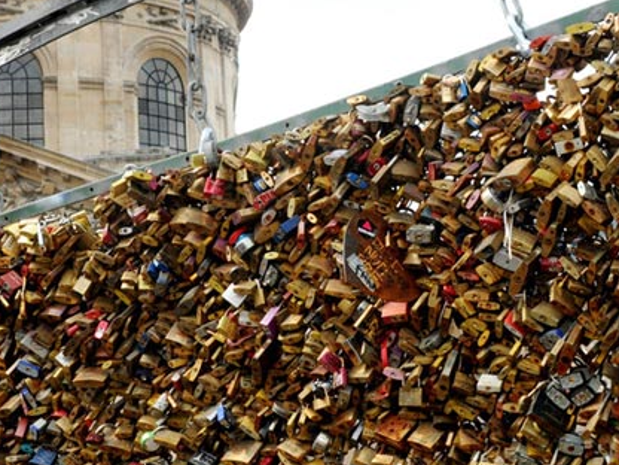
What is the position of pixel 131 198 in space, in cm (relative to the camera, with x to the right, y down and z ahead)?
(-49, -9, 486)

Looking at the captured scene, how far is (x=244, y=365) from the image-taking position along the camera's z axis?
4621 millimetres

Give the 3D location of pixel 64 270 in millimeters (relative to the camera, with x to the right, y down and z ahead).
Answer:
(-689, 107, 4983)

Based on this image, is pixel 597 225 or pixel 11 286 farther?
pixel 11 286

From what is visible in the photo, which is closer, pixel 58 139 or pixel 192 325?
pixel 192 325

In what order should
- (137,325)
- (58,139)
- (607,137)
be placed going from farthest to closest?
(58,139), (137,325), (607,137)

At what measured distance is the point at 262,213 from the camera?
4.59m

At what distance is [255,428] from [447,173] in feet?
2.83

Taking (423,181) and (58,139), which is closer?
(423,181)

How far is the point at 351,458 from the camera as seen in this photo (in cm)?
442

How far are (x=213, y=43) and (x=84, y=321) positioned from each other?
49.2 m

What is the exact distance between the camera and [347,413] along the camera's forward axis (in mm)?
4438

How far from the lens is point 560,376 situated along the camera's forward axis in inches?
162

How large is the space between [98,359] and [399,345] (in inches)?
38.6

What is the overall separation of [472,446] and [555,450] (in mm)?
220

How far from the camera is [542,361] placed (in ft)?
13.6

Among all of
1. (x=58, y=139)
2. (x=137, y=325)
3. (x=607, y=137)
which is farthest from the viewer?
(x=58, y=139)

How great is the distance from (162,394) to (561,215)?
4.16 ft

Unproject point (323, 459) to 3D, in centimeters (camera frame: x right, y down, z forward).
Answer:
(4, 57, 449)

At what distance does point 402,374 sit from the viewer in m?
4.33

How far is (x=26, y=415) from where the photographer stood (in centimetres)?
504

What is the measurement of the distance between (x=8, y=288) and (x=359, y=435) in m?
1.23

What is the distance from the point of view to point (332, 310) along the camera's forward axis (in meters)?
4.45
